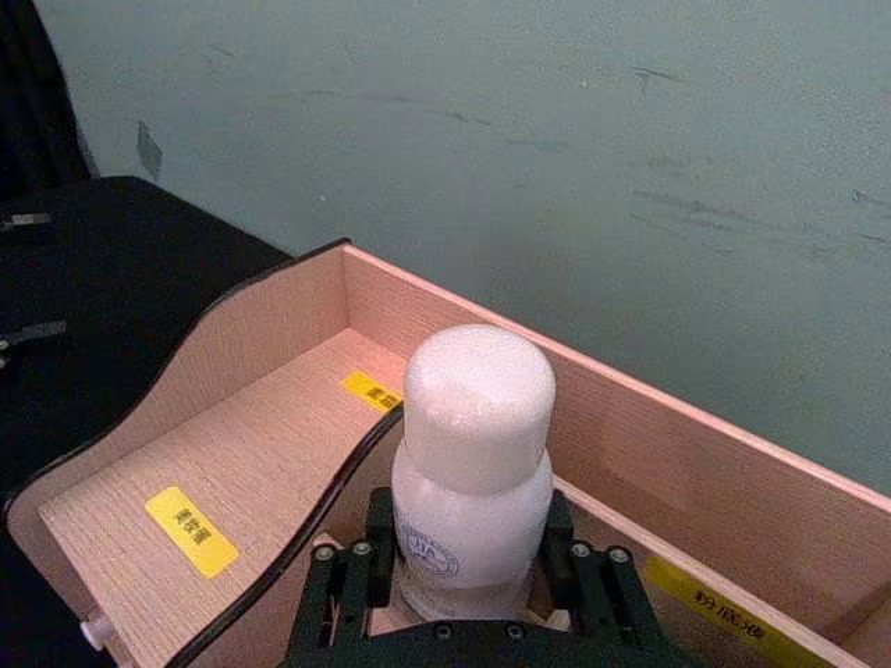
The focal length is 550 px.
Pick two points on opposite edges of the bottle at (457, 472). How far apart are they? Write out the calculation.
Real span: about 3.9 cm
Opposite edges: (393, 471), (552, 475)
Span in pixels = sqrt((552 - 393)^2 + (475 - 471)^2) = 159 px
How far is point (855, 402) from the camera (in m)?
0.281
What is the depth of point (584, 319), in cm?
36.8
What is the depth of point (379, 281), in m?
0.287
